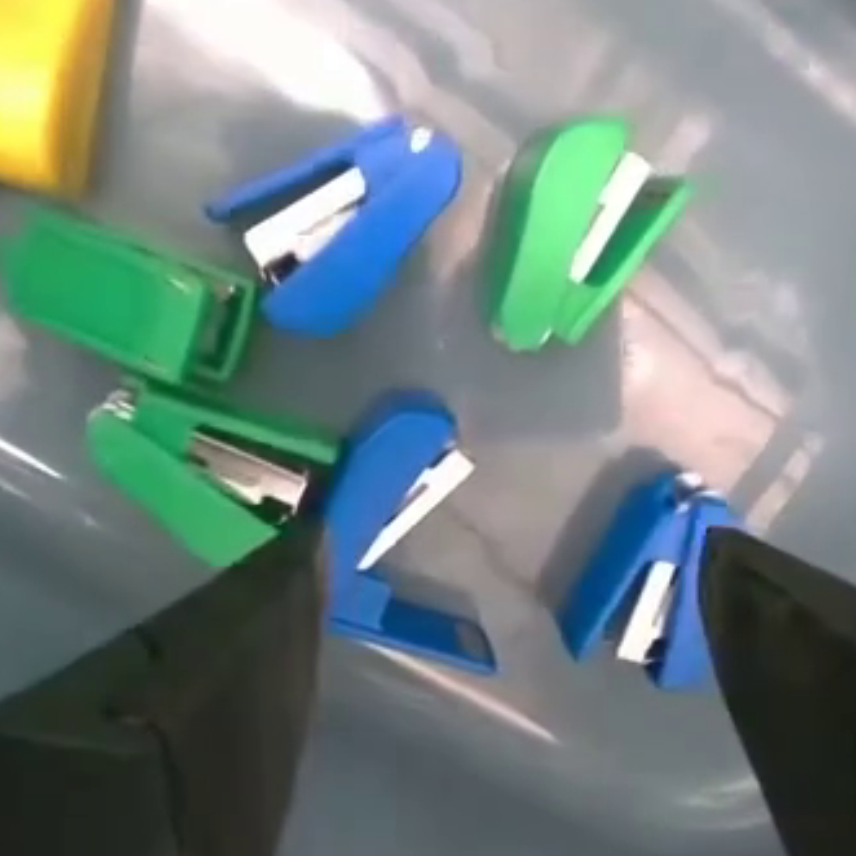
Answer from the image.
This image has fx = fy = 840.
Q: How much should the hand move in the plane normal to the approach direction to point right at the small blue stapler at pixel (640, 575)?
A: Right 28 millimetres, down 30 millimetres.
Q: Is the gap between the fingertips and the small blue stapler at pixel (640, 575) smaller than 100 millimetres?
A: Yes.
